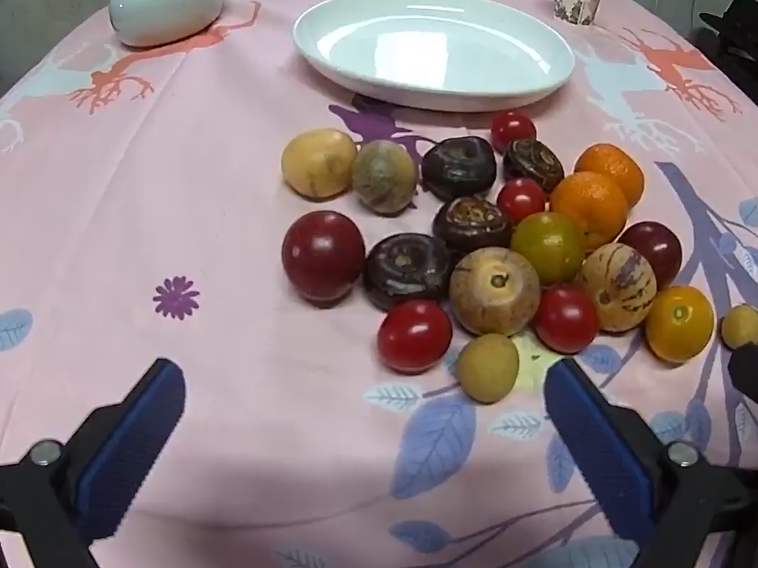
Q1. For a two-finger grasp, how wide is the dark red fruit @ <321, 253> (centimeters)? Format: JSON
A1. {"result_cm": 3.8}

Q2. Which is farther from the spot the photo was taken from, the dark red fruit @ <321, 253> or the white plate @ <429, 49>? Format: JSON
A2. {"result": "white plate"}

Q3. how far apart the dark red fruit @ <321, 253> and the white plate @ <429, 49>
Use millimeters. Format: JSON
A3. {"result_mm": 282}

